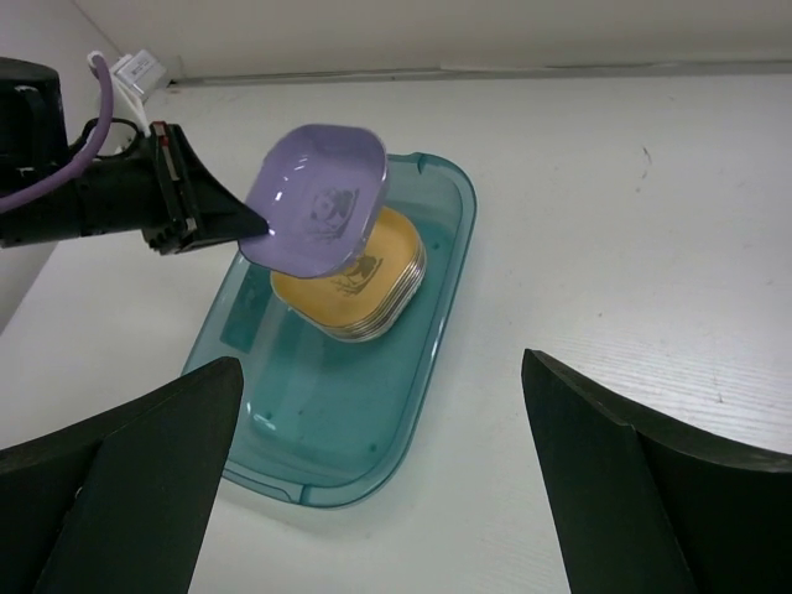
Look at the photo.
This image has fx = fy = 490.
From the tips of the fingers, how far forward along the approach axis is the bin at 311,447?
Approximately 12.6 centimeters

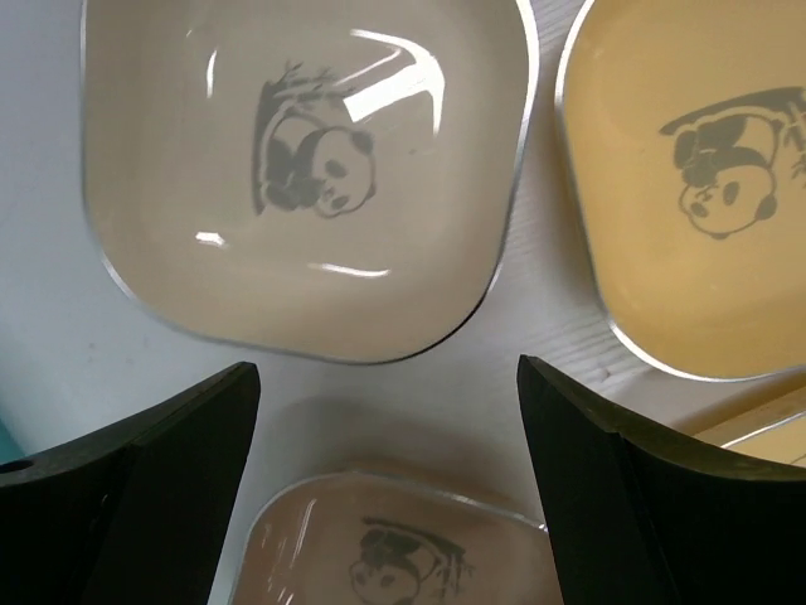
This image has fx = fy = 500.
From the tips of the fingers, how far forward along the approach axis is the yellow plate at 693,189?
Approximately 7.1 centimeters

